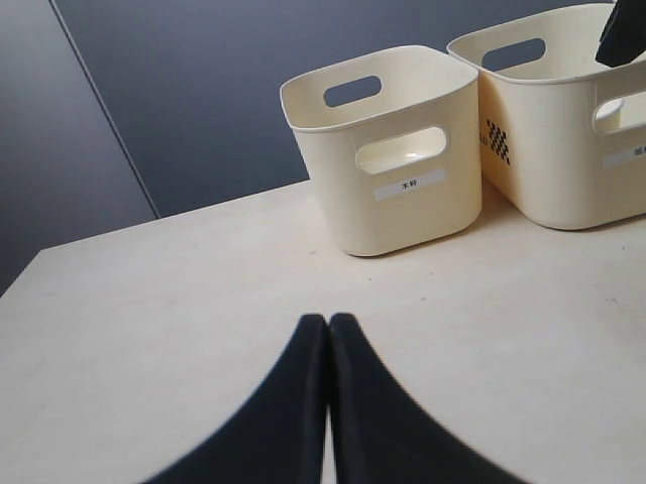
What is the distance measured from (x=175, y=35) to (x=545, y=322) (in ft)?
2.674

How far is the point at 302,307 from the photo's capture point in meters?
0.473

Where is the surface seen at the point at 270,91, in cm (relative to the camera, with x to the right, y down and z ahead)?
(-10.0, -25.3, 97.7)

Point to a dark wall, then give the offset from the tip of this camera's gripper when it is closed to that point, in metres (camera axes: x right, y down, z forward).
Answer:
[203,91], offset (-0.231, -0.282, 0.850)

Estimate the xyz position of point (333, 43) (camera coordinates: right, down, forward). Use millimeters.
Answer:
(24, -332, 941)

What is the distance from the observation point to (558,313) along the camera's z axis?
0.386 metres

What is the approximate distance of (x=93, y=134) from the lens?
0.991m

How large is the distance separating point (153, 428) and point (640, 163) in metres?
0.457

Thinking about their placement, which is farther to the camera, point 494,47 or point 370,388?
point 494,47

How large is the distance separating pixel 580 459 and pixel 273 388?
27.5 centimetres

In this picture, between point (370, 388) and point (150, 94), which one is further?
point (150, 94)

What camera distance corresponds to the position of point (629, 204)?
451 mm

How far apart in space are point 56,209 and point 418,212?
2.746 feet

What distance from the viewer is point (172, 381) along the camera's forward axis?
428mm

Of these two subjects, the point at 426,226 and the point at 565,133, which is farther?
the point at 426,226

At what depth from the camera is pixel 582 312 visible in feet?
1.249

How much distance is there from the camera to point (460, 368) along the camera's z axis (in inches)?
14.29

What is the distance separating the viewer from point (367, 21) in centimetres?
92.7
